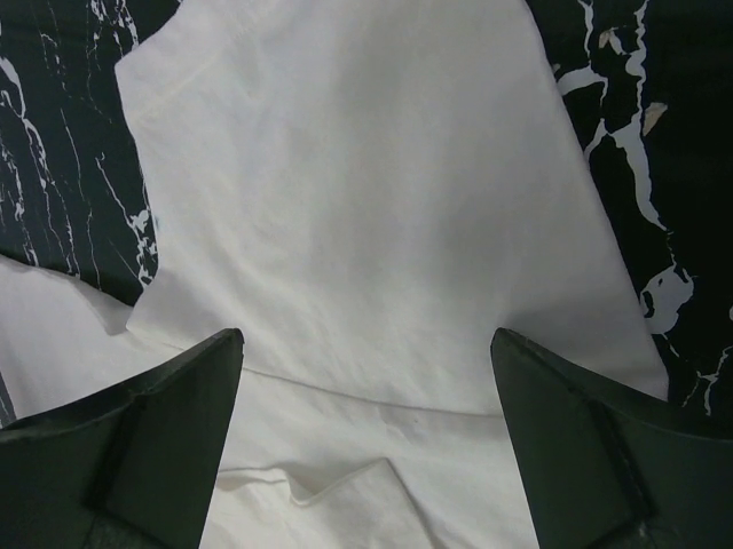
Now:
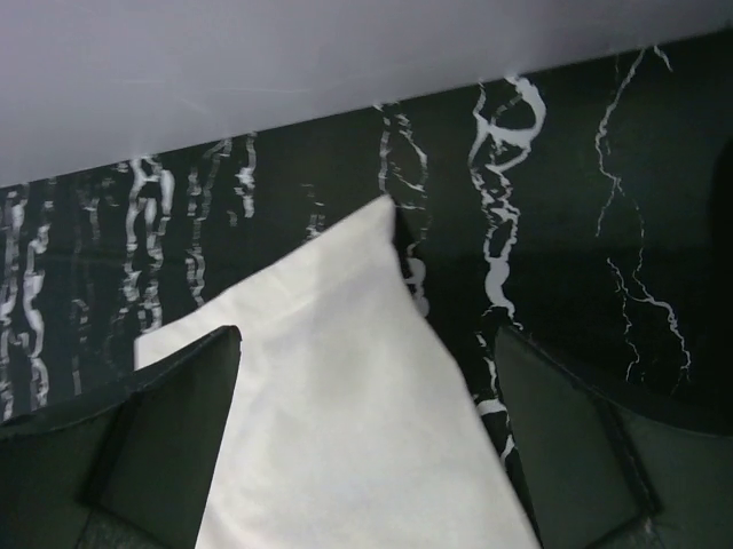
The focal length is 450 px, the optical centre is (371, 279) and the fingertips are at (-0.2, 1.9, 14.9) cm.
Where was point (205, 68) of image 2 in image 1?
out of view
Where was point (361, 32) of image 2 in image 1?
out of view
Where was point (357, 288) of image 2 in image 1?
out of view
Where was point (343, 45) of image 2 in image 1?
out of view
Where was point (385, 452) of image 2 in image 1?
[427, 166]
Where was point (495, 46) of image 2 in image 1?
out of view
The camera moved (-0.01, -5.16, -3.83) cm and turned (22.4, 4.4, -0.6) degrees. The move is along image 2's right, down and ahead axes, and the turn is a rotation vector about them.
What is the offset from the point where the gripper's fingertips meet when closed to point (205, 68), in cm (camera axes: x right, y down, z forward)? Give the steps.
Same point in image 1: out of view, so can't triangulate
Estimated depth ~ 17.4 cm
Right of the camera ~ -6.5 cm
Down from the camera ~ -8.3 cm
From the fingertips = (right, down, depth) - fingertips = (-6.5, -8.3, 17.4) - (-0.2, 1.9, 14.9) = (-6.3, -10.2, 2.5) cm
Would the fingertips close on that exact spot? no
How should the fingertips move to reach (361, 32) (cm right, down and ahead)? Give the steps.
Same point in image 1: out of view, so can't triangulate
Estimated depth ~ 14.9 cm
Right of the camera = (x - centre x) * depth / focal length = (361 - 371) * 14.9 / 450 = -0.3 cm
Down from the camera = (y - centre y) * depth / focal length = (32 - 279) * 14.9 / 450 = -8.2 cm
From the fingertips = (right, down, depth) - fingertips = (-0.3, -8.2, 14.9) - (-0.2, 1.9, 14.9) = (-0.1, -10.1, 0.0) cm
Would the fingertips close on that exact spot? no
